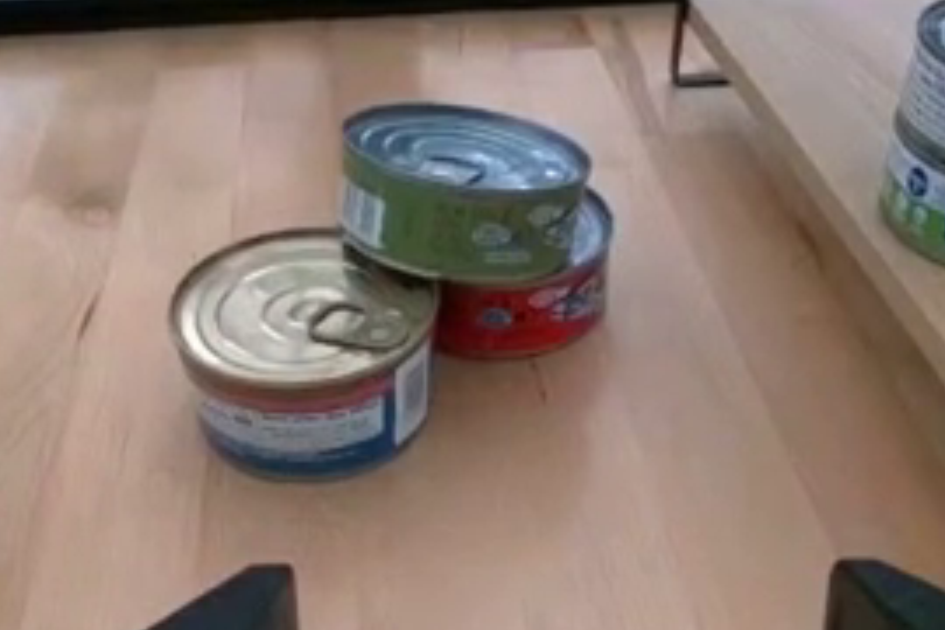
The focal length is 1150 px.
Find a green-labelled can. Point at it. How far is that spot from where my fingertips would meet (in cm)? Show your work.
Where the fingertips would meet: pixel (555, 610), depth ≈ 10.9 cm
Green-labelled can: pixel (467, 180), depth ≈ 36.4 cm
Ahead = object depth - fingertip depth = 36.4 - 10.9 = 25.5 cm
Right of the fingertips ≈ -0.3 cm
Down from the fingertips ≈ -9.4 cm
Straight-line distance = √(ahead² + right² + down²) = √(25.5² + (-0.3)² + (-9.4)²) = 27.2 cm
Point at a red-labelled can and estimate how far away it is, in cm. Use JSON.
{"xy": [505, 320], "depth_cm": 39.7}
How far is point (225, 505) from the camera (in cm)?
35.5
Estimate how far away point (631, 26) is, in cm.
65.7
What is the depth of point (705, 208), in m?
0.495
